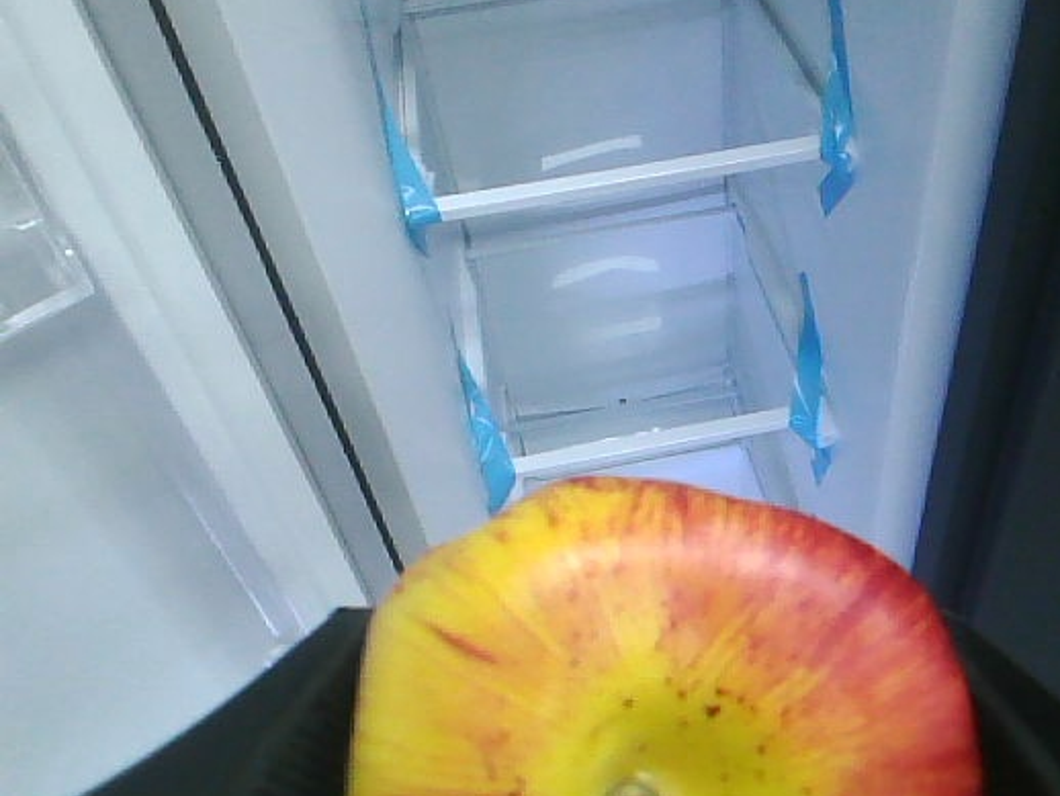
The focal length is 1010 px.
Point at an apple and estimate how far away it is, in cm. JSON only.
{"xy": [666, 715], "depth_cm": 9.2}
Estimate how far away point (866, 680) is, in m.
0.09
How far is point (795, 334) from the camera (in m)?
0.89
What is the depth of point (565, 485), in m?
0.11
